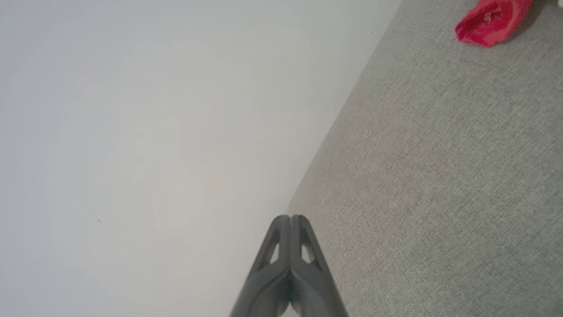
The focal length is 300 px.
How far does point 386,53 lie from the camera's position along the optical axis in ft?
1.093

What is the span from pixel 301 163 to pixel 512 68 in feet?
1.680

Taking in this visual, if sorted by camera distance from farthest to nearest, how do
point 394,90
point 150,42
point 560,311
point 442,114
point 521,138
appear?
point 150,42
point 394,90
point 442,114
point 521,138
point 560,311

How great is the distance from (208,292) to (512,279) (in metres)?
0.738

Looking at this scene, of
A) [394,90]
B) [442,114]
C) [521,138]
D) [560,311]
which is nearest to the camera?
[560,311]

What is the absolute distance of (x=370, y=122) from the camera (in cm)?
30.5

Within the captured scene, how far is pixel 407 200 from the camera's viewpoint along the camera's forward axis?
207mm

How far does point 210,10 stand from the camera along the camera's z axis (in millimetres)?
544

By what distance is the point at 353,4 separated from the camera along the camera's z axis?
56.2cm

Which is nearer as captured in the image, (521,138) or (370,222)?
(521,138)

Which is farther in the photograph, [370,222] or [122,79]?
[122,79]

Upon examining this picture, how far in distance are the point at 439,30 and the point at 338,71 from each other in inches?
14.15

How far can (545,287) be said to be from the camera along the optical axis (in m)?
0.116

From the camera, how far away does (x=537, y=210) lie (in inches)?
5.17

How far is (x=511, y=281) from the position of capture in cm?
12.8

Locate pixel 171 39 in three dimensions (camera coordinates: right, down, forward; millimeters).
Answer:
(-190, -203, 554)

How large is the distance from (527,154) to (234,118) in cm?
52.2

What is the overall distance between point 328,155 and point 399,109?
4.92 inches

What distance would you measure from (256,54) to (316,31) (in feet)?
0.379

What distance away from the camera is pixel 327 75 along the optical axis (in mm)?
608

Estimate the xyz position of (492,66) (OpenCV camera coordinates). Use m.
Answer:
(0.127, -0.055, 0.185)

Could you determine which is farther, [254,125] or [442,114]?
[254,125]

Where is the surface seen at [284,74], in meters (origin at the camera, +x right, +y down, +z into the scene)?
(0.005, -0.158, 0.598)
